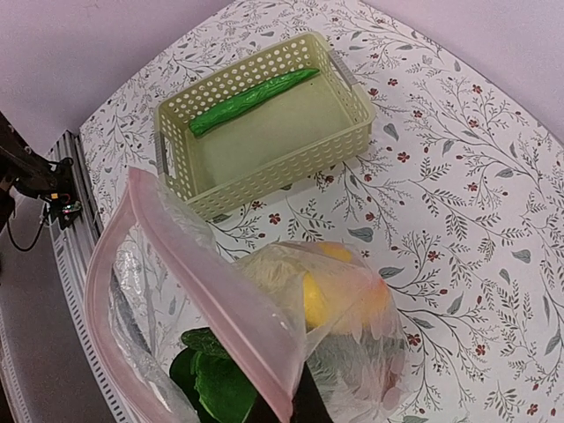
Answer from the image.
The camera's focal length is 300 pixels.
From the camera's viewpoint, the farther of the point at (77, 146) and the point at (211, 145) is the point at (77, 146).
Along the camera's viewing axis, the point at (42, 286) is 51.0 cm out.
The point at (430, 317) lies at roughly 31.8 cm from the camera.
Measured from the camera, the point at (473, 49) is 39.0 cm away.
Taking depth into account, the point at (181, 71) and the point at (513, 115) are 65.1 cm apart.
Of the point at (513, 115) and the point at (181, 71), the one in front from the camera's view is the point at (513, 115).
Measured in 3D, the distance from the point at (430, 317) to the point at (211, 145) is 41.8 cm.
